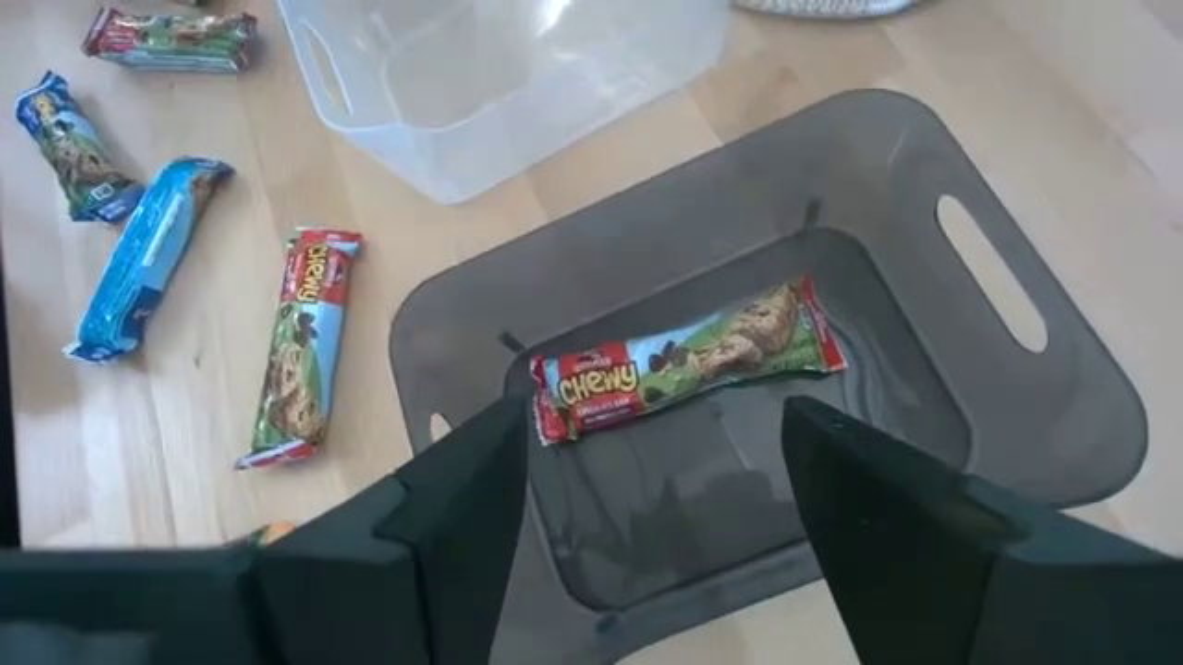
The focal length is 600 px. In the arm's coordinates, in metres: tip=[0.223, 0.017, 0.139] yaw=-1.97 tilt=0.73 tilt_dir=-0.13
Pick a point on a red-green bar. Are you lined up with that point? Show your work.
Red-green bar: pixel (684, 361)
Spot straight below the gripper: (697, 490)
Offset right in the picture ~ 0.000 m
Offset up in the picture ~ 0.050 m
Picture right, in the arm's axes = (cos(yaw), sin(yaw)) = (cos(-1.97), sin(-1.97)) = (-0.389, -0.921)
Picture up, in the arm's axes = (-sin(yaw), cos(yaw)) = (0.921, -0.389)
Move = offset right * picture right + offset up * picture up = 0.000 * (-0.389, -0.921) + 0.050 * (0.921, -0.389) = (0.046, -0.019) m
New position = tip + move = (0.223, 0.017) + (0.046, -0.019) = (0.269, -0.002) m
Distance to move = sqrt(0.046**2 + (-0.019)**2) = 0.050 m
Lined up (within 0.02 m)? 0.050 >= 0.02, so no
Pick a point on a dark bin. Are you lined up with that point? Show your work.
Dark bin: pixel (1036, 425)
Spot straight below the gripper: (697, 490)
Offset right in the picture ~ 0.113 m
Offset up in the picture ~ 0.016 m
Picture right, in the arm's axes = (cos(yaw), sin(yaw)) = (cos(-1.97), sin(-1.97)) = (-0.389, -0.921)
Picture up, in the arm's axes = (-sin(yaw), cos(yaw)) = (0.921, -0.389)
Move = offset right * picture right + offset up * picture up = 0.113 * (-0.389, -0.921) + 0.016 * (0.921, -0.389) = (-0.029, -0.110) m
New position = tip + move = (0.223, 0.017) + (-0.029, -0.110) = (0.194, -0.093) m
Distance to move = sqrt((-0.029)**2 + (-0.110)**2) = 0.114 m
Lined up (within 0.02 m)? 0.114 >= 0.02, so no
